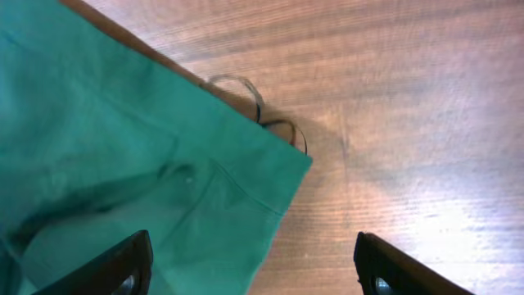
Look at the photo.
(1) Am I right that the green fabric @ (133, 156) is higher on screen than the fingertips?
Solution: Yes.
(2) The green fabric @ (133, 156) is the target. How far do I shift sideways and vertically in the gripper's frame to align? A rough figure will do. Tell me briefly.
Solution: It's 10 cm left and 2 cm down.
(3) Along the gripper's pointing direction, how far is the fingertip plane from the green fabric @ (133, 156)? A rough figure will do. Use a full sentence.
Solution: Only counting the approach direction, the green fabric @ (133, 156) is forward of the fingertip plane by 11 cm.
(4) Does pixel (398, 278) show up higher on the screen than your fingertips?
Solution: No.
